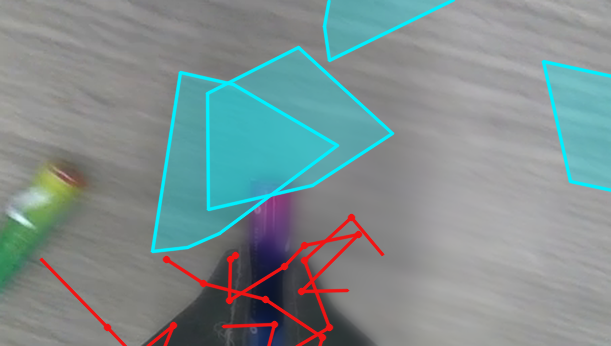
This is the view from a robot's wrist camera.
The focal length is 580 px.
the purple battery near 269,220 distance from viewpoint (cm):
14.1
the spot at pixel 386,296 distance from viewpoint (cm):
15.3
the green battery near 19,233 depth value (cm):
14.0
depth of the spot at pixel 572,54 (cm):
14.6
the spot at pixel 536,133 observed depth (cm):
14.8
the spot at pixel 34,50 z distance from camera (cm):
14.4
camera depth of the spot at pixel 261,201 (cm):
14.2
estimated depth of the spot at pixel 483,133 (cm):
14.8
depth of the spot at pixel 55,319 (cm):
15.3
